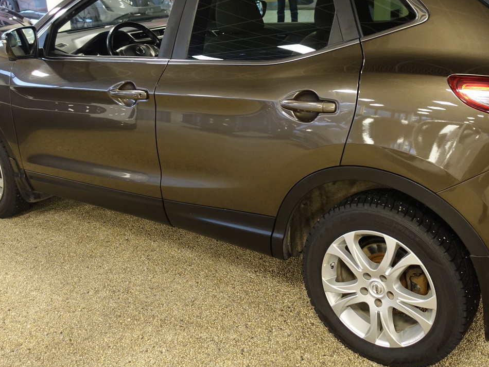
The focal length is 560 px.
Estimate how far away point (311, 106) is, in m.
2.03
